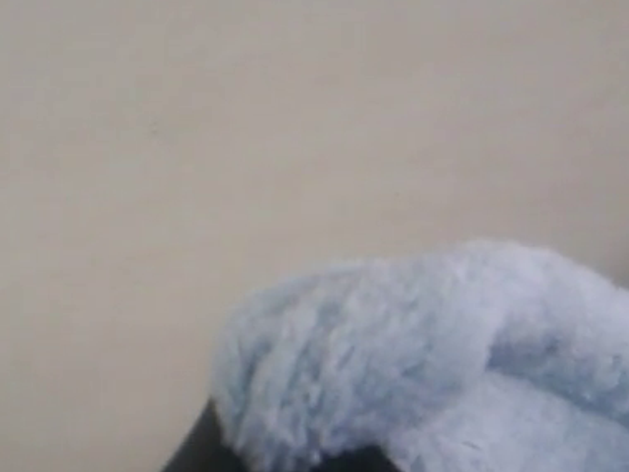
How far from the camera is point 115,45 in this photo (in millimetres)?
373

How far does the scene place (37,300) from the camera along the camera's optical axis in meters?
0.351

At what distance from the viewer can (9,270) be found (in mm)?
359

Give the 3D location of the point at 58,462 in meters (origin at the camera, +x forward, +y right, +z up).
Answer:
(0.329, -0.105, -0.093)

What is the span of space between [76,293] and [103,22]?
5.03 inches

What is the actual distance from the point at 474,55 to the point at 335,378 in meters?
0.240

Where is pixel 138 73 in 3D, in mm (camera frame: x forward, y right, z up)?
(365, -79, 73)

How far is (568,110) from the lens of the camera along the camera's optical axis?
302 mm

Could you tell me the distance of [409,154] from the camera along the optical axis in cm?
31.7

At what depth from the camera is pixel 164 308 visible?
1.091 ft

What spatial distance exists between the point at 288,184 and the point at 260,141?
2.4 centimetres

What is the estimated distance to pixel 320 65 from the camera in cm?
33.8

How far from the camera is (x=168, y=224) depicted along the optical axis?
34.2 cm

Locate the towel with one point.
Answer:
[408, 341]

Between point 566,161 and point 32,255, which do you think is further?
point 32,255

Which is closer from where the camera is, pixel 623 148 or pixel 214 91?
pixel 623 148

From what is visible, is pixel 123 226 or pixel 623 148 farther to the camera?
pixel 123 226

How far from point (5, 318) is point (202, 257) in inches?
3.79
